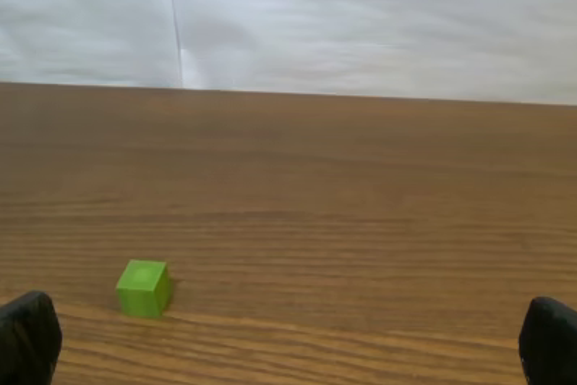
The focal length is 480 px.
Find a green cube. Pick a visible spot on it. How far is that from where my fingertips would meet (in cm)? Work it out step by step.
Where the fingertips would meet: at (288, 321), depth ~ 9.9 cm
Green cube: at (142, 287), depth ~ 30.5 cm
Ahead = object depth - fingertip depth = 30.5 - 9.9 = 20.6 cm
Right of the fingertips ~ -9.4 cm
Down from the fingertips ~ 4.1 cm
Total distance = sqrt(ahead**2 + right**2 + down**2) = sqrt(20.6**2 + (-9.4)**2 + 4.1**2) = 23.0 cm
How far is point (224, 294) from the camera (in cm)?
33.6
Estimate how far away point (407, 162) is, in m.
0.488
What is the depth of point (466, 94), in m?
0.622
